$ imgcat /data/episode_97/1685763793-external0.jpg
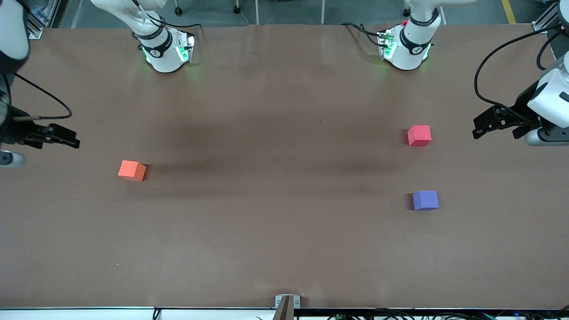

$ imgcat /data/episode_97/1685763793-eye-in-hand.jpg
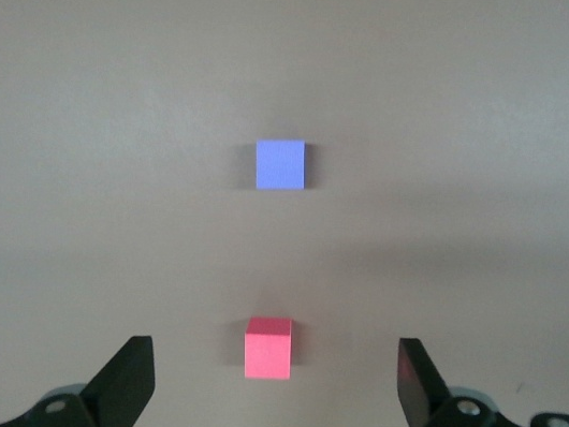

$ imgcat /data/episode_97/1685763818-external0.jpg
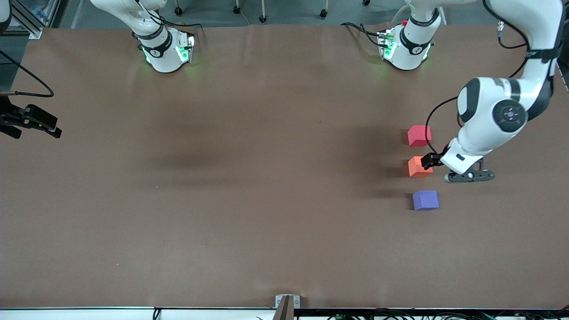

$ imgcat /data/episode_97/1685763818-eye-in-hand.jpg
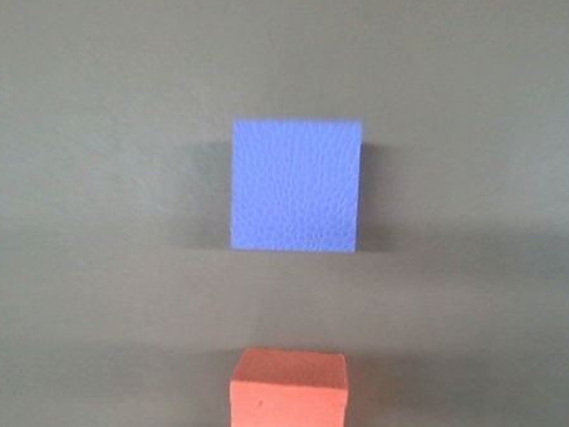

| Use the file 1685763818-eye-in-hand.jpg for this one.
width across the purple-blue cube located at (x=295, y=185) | 2.4 in |
